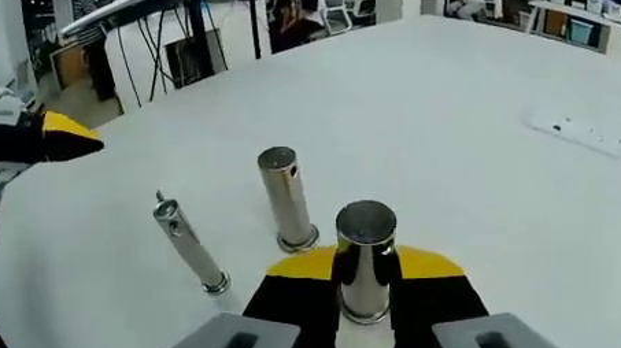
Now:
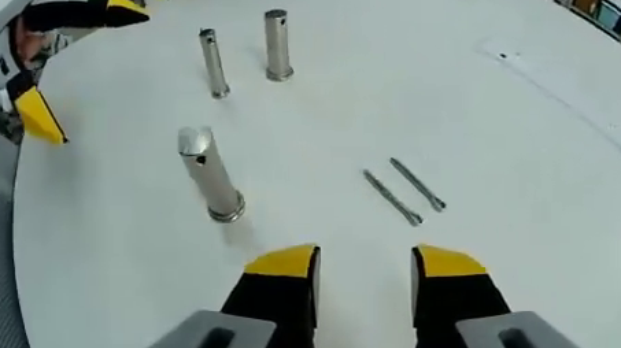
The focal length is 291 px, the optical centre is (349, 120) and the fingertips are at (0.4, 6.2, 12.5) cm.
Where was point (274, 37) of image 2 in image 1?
[284, 194]
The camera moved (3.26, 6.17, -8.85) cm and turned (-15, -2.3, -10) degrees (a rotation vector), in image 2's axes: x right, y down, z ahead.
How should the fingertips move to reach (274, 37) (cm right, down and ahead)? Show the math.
Same point in image 1: (284, 194)
Lens distortion: too large to triangulate
Depth ≈ 23.7 cm
Right of the camera ≈ -6.5 cm
Down from the camera ≈ -7.1 cm
Offset = (right, down, depth) − fingertips = (-6.5, -7.1, 23.7) − (0.4, 6.2, 12.5) = (-6.9, -13.3, 11.2) cm
Is that point where the fingertips would close? no
